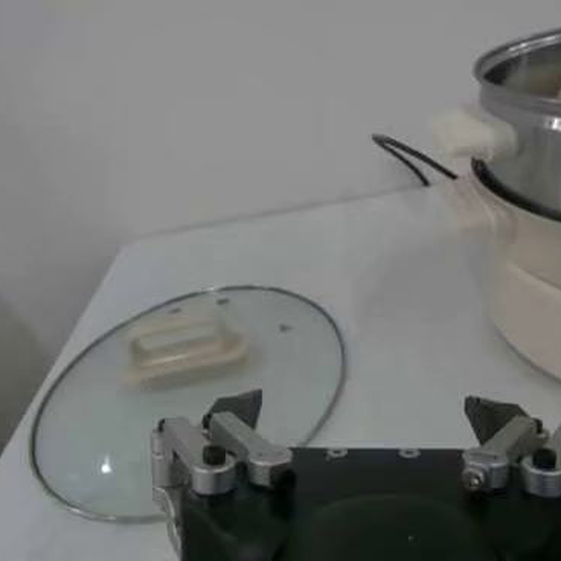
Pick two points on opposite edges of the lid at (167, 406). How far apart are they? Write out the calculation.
Physical span ≈ 27.9 cm
Opposite edges: (36, 476), (333, 320)
Span in pixels = √((333 − 36)² + (476 − 320)²) = 335 px
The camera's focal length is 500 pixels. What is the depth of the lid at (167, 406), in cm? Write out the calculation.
Depth = focal length × physical span ÷ span in pixels = 500 × 27.9 ÷ 335 = 41.6 cm
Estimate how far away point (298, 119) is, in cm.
66.7
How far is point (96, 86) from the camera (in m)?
0.625
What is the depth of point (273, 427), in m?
0.393
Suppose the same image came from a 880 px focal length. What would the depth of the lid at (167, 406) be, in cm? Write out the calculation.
Depth = focal length × physical span ÷ span in pixels = 880 × 27.9 ÷ 335 = 73.3 cm
